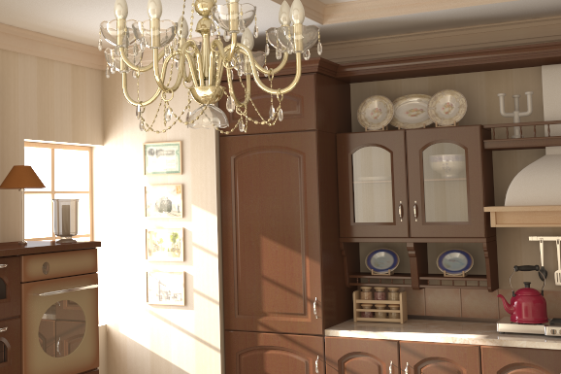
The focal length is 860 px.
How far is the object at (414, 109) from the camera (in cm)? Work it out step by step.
Opposite edges: (391, 122), (432, 122)
Real size ≈ 23.8 cm
Apparent size = 432 - 391 = 41 px
Distance = focal length · real size / apparent size = 860 · 23.8 / 41 = 499.2 cm
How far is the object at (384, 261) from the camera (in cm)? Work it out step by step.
Opposite edges: (365, 261), (399, 261)
Real size ≈ 19.5 cm
Apparent size = 399 - 365 = 34 px
Distance = focal length · real size / apparent size = 860 · 19.5 / 34 = 493.2 cm
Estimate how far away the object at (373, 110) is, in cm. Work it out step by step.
Opposite edges: (357, 113), (394, 113)
Real size ≈ 21.3 cm
Apparent size = 394 - 357 = 37 px
Distance = focal length · real size / apparent size = 860 · 21.3 / 37 = 495.1 cm
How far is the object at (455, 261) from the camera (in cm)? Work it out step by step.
Opposite edges: (436, 262), (473, 262)
Real size ≈ 20.7 cm
Apparent size = 473 - 436 = 37 px
Distance = focal length · real size / apparent size = 860 · 20.7 / 37 = 481.1 cm
